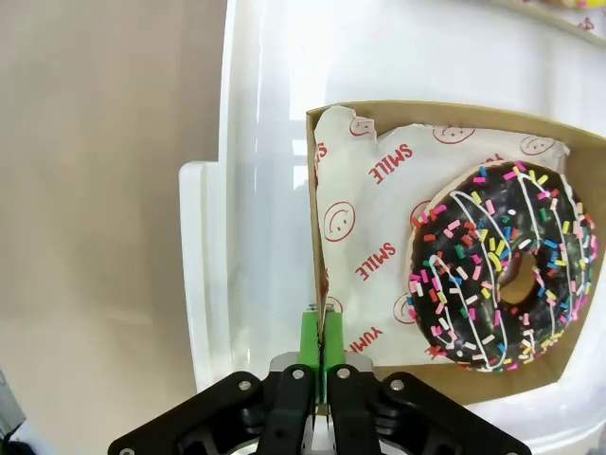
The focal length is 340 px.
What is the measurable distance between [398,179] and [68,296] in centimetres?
20.8

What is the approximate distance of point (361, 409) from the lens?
81 mm

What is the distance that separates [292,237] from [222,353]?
6.7cm

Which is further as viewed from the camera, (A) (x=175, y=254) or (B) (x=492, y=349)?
(A) (x=175, y=254)

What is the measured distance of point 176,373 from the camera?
0.19 metres

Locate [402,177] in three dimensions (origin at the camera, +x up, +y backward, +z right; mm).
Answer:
(24, -139, 42)

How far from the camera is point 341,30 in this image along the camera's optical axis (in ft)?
0.41

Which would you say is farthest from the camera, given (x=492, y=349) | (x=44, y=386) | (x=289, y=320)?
(x=44, y=386)

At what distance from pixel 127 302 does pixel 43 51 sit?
0.16 m

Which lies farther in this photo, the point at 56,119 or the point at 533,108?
the point at 56,119

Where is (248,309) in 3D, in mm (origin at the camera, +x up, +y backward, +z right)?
(-36, -163, -27)

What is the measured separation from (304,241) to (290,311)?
0.04m

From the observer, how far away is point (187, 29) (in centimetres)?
13.5

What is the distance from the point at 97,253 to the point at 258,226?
103 mm

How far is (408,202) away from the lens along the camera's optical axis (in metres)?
0.14

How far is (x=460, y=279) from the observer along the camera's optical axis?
0.12 metres

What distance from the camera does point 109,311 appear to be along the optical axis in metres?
0.18

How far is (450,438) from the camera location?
7.3 centimetres

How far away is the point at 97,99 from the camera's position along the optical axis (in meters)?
0.15

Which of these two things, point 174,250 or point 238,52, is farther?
point 174,250

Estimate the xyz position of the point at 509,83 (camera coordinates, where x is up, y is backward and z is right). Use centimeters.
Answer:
(7.0, -12.7, 9.5)

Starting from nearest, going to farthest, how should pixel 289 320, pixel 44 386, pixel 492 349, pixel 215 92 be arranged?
pixel 492 349
pixel 215 92
pixel 289 320
pixel 44 386

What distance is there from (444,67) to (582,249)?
0.10 m
